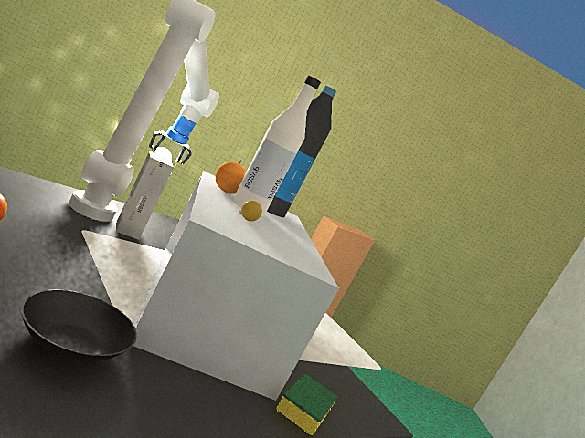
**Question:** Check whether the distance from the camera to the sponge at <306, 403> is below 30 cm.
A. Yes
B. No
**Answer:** B

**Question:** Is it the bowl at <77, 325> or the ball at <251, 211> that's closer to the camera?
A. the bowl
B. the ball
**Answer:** A

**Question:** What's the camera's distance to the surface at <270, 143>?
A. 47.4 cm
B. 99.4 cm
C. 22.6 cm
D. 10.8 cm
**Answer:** B

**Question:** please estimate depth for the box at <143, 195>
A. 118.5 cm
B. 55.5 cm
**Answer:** A

